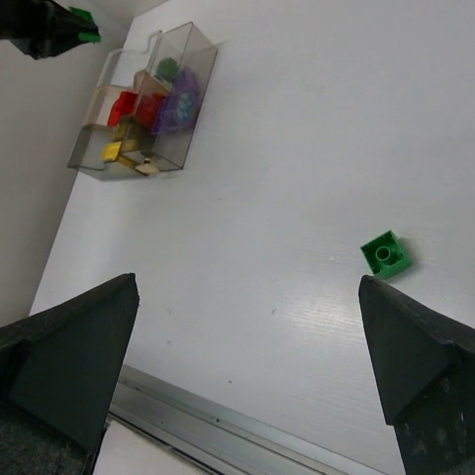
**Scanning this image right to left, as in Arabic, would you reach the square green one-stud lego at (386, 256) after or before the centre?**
before

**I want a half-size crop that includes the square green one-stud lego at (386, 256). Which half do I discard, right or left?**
left

